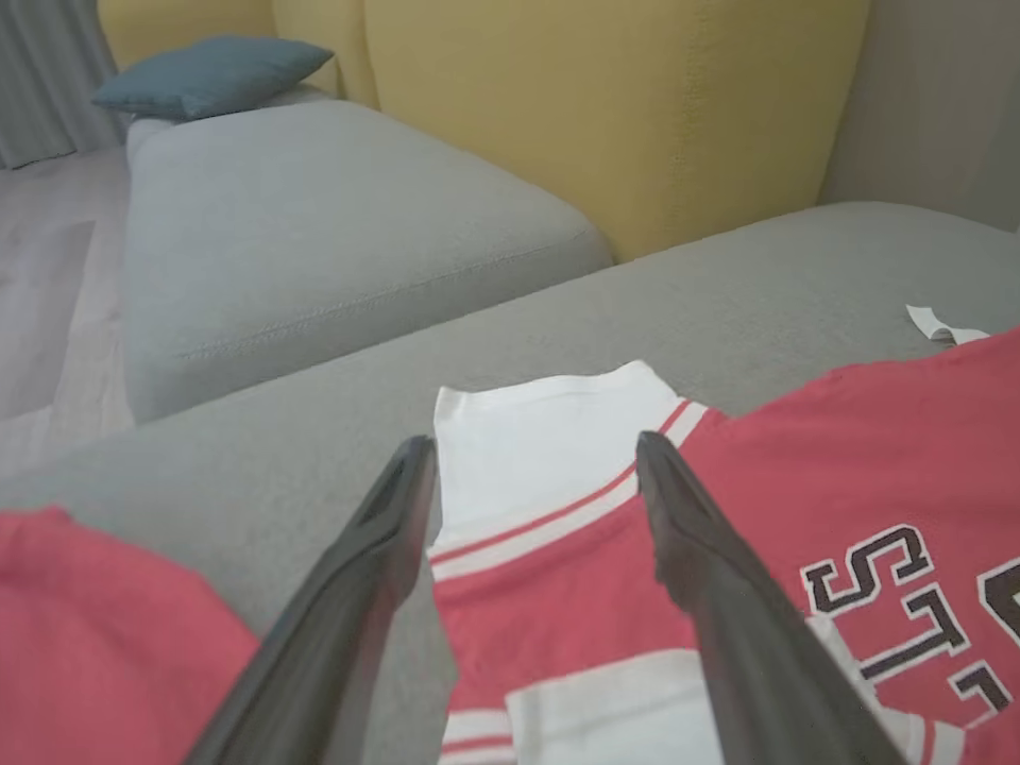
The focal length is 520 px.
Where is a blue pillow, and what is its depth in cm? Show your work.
Pixel: (214, 78)
Opposite edges: (92, 100), (332, 53)
Apparent span = sqrt((332 - 92)^2 + (100 - 53)^2) = 245 px
Physical span: about 64.3 cm
Distance = focal length * physical span / apparent span = 520 * 64.3 / 245 = 136.5 cm
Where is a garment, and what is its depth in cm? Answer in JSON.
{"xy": [959, 497], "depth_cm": 23.4}
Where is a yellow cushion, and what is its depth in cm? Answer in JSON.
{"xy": [657, 104], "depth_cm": 57.0}
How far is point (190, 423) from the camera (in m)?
0.33
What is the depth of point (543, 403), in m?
0.30
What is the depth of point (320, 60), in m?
1.43
